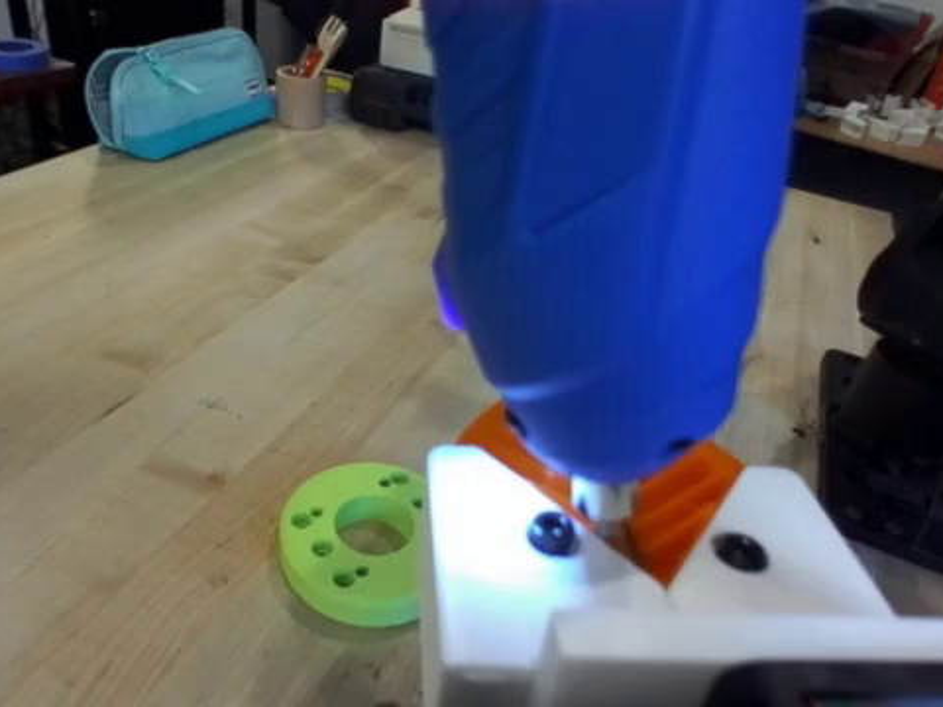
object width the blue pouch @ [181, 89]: 11 centimeters.
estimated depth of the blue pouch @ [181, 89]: 74 centimeters.
